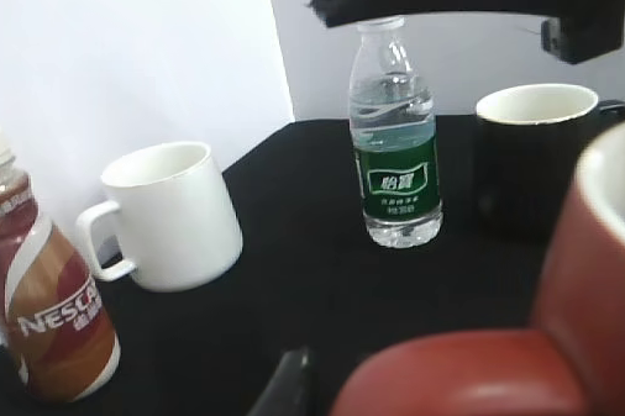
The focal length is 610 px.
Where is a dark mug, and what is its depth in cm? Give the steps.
Position in the image: (536, 157)
Edges: (482, 216), (571, 85)
Size in the image = sqrt((571 - 482)**2 + (216 - 85)**2) = 158 px
True size ~ 11.3 cm
Distance = focal length * true size / size in the image = 610 * 11.3 / 158 = 43.6 cm
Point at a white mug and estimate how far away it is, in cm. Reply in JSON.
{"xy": [166, 216], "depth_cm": 43.9}
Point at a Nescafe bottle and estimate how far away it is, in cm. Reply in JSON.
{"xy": [42, 293], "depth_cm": 33.7}
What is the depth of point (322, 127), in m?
0.757
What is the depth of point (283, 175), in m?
0.631
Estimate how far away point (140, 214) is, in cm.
43.6
